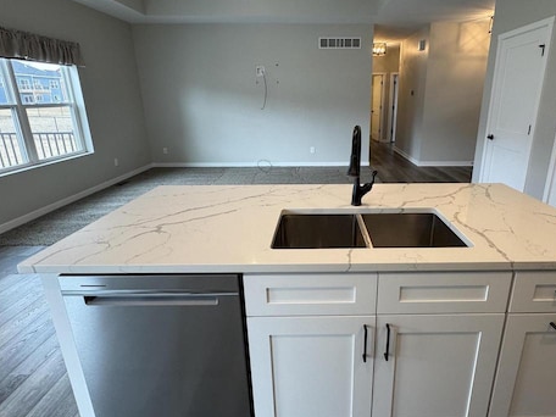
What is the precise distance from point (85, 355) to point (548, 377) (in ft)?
5.57

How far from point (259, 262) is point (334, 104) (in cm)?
530

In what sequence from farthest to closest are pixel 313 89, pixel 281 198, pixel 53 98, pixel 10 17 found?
1. pixel 313 89
2. pixel 53 98
3. pixel 10 17
4. pixel 281 198

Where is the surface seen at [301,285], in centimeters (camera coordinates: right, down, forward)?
(9, 25, 103)

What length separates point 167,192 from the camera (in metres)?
1.81

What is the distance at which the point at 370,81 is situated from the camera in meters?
5.40

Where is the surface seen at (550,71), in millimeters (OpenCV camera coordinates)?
(2420, -1217, 2296)

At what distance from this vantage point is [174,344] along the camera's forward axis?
46.6 inches

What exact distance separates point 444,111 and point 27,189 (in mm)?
6372

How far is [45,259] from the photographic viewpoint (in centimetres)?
114

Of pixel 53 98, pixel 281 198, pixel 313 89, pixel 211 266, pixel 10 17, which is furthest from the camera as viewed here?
pixel 313 89

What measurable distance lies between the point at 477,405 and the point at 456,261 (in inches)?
26.3

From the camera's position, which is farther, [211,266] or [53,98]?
[53,98]

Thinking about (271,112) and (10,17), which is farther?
(271,112)

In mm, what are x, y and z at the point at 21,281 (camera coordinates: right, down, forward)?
(-2004, 554, 2807)

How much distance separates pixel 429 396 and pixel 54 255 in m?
1.44

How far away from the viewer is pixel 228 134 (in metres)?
6.13

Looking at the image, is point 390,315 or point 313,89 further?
point 313,89

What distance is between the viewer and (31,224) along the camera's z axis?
153 inches

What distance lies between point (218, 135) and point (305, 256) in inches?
218

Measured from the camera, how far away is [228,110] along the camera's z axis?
5959mm

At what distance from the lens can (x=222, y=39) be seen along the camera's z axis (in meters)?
5.54

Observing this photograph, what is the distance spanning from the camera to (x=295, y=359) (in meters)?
1.15
